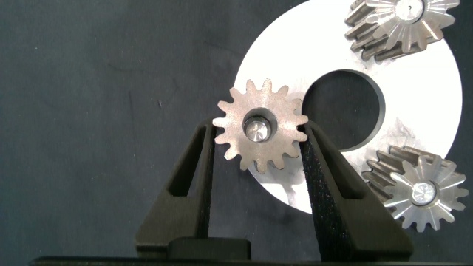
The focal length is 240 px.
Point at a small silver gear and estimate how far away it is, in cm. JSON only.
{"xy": [260, 122], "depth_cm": 12.3}
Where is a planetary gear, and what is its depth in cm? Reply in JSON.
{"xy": [397, 25], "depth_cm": 12.2}
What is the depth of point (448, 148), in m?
0.151
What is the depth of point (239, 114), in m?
0.106
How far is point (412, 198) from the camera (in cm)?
12.7
